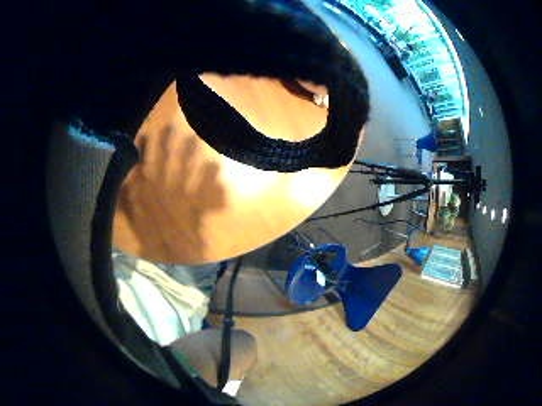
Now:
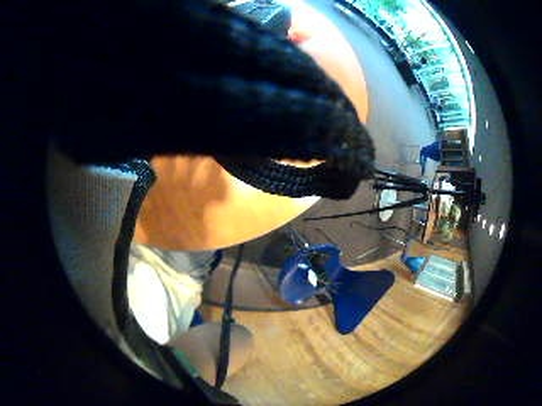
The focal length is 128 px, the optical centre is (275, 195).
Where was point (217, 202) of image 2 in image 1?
[222, 209]
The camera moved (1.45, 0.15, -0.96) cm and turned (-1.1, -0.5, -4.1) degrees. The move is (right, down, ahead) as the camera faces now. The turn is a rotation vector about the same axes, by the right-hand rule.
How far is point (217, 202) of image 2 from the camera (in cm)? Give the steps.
Same point in image 1: (222, 209)
Lens distortion: small
Without the rotation = (222, 209) rotated by (1.1, 0.5, 4.1) degrees = (223, 203)
Shift in x = 223 - 217 = 6 px, too small to triangulate
Depth ≈ 20.7 cm
